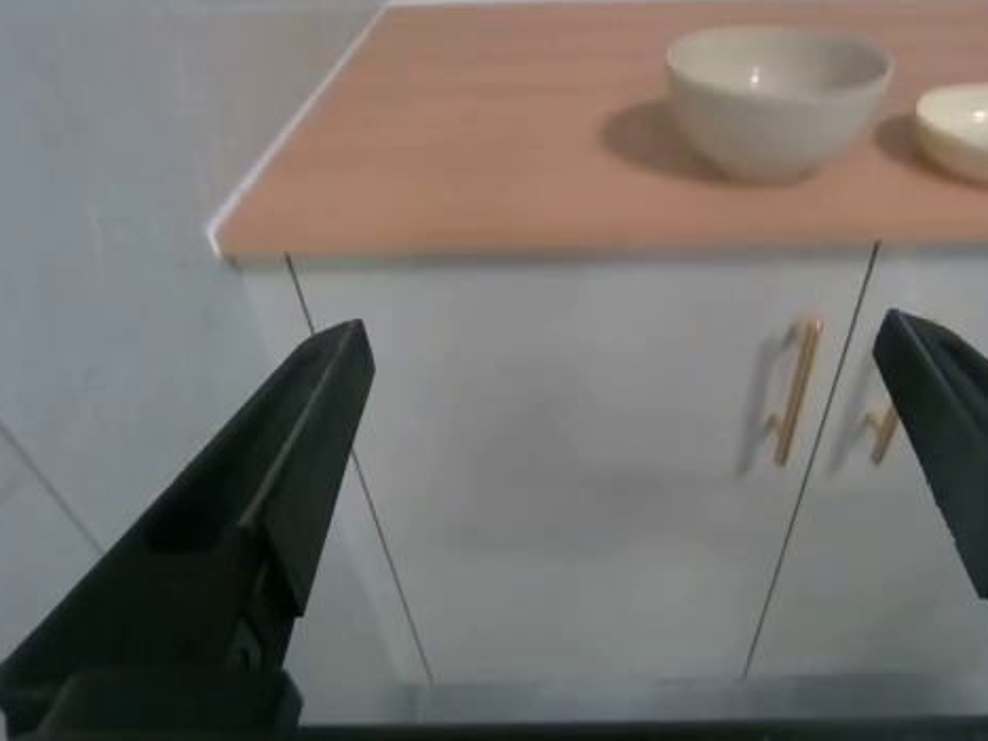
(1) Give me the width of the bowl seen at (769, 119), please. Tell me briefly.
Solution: Around 124 mm, I'd say.
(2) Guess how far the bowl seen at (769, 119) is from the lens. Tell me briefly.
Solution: About 401 mm.
